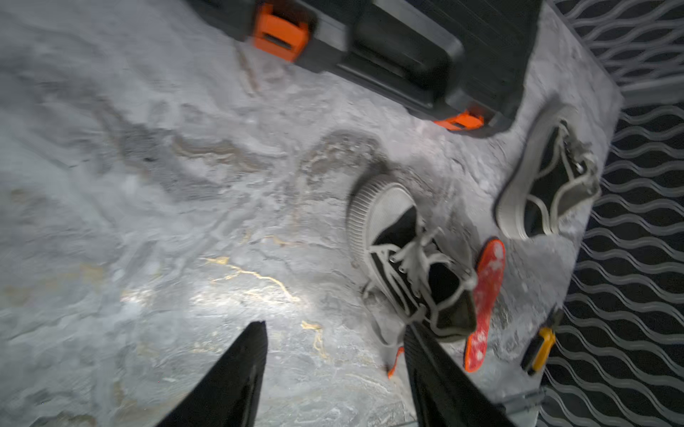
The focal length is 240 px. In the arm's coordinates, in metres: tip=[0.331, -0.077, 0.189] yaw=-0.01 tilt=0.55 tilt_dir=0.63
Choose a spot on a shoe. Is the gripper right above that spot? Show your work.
Shoe: pixel (426, 283)
Where the gripper would land: (263, 228)
Offset right in the picture ≈ 0.153 m
Offset up in the picture ≈ -0.055 m
Picture right, in the arm's axes = (cos(yaw), sin(yaw)) = (cos(-0.01), sin(-0.01)) = (1.000, -0.010)
Picture up, in the arm's axes = (-sin(yaw), cos(yaw)) = (0.010, 1.000)
Move = offset right × picture right + offset up × picture up = 0.153 × (1.000, -0.010) + (-0.055) × (0.010, 1.000) = (0.152, -0.057) m
Target = tip + move = (0.331, -0.077) + (0.152, -0.057) = (0.483, -0.134) m
Distance to move = √(0.152² + (-0.057)²) = 0.162 m
Lined up (within 0.02 m)? 0.162 ≥ 0.02, so no
